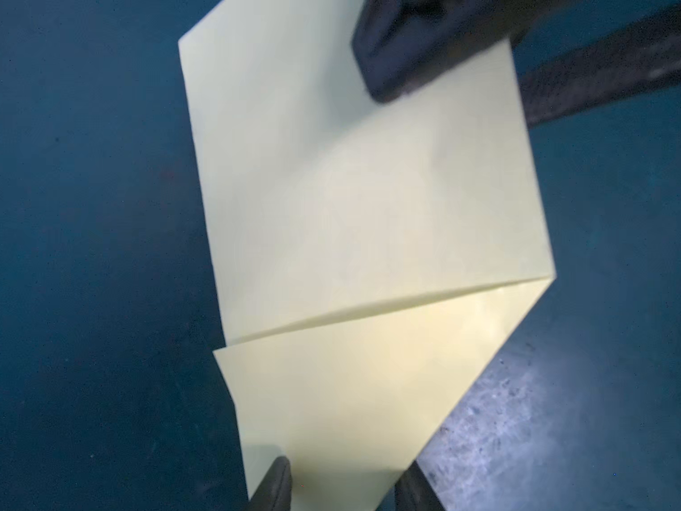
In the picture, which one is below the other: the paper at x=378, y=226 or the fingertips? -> The fingertips.
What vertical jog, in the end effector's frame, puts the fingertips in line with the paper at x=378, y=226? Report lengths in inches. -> Up 2.4 inches.
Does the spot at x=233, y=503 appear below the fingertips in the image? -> Yes.
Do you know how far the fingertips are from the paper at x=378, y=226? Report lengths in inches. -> 2.6 inches.
